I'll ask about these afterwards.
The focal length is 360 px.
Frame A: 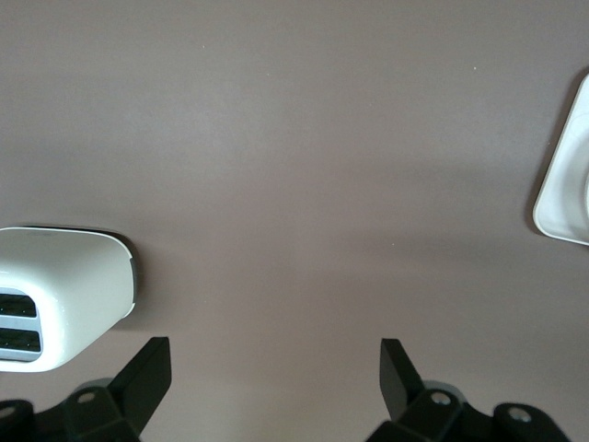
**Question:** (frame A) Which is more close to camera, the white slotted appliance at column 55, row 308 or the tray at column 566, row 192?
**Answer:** the white slotted appliance

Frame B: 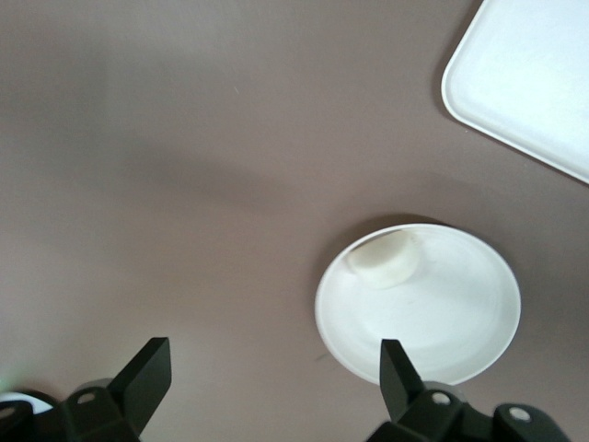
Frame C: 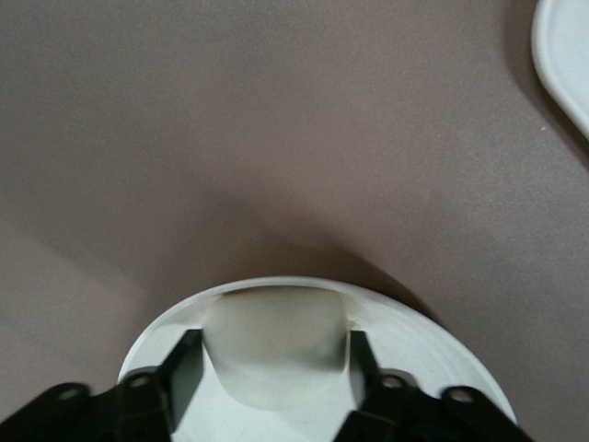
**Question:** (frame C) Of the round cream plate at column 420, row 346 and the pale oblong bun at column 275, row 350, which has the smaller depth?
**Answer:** the pale oblong bun

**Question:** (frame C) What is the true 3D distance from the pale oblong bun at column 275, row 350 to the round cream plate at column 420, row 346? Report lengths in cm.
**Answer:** about 6.7 cm

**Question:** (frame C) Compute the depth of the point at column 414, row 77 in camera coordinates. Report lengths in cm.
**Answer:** about 13.6 cm

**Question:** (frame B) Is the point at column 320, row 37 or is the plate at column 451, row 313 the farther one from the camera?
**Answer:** the plate at column 451, row 313

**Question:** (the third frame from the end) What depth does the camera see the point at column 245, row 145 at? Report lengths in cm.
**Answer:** about 48.1 cm

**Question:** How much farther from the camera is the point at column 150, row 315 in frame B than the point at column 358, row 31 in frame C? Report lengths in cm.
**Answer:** 32.3 cm

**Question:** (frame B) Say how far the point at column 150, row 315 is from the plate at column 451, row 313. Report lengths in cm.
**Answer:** about 36.3 cm

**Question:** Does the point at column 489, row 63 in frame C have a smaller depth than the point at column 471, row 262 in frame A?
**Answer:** yes

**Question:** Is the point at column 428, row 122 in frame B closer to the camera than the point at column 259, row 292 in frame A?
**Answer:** yes

